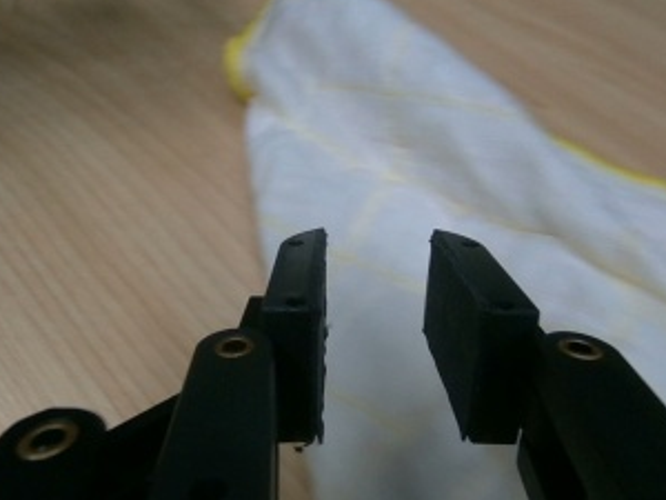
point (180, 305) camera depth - 16 cm
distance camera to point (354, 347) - 16 cm
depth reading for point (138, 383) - 15 cm
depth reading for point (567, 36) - 28 cm
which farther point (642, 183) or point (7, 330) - Point (642, 183)
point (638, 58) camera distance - 28 cm
